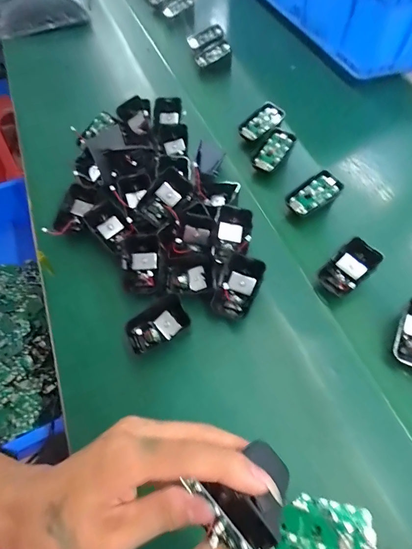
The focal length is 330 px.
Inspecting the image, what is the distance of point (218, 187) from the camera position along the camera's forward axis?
0.45 m

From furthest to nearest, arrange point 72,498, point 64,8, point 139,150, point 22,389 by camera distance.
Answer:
point 64,8, point 22,389, point 139,150, point 72,498

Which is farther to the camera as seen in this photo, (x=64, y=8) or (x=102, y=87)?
(x=102, y=87)

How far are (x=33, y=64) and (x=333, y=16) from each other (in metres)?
0.61

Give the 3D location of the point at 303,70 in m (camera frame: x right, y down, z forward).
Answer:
(0.198, -0.413, 0.675)

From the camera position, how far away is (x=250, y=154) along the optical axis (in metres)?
0.50

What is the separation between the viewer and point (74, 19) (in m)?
0.77

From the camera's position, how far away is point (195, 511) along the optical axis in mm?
190

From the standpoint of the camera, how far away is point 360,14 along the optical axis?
0.58 meters

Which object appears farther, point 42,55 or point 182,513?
point 42,55

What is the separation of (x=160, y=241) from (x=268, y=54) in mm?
508

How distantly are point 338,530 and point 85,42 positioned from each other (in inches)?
37.82

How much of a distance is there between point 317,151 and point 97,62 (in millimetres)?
548

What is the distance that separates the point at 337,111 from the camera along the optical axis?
2.330ft

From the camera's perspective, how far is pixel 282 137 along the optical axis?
1.635 ft

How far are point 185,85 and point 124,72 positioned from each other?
0.23 metres

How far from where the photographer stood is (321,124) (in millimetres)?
730

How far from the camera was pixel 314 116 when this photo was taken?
720 millimetres

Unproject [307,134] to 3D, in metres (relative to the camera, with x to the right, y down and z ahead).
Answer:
(0.227, -0.314, 0.745)

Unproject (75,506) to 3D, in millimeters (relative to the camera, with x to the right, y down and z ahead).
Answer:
(-69, 123, 176)

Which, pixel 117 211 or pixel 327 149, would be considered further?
pixel 327 149

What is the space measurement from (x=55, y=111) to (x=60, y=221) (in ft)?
1.94

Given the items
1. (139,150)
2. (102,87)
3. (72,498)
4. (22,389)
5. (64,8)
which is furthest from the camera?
(102,87)
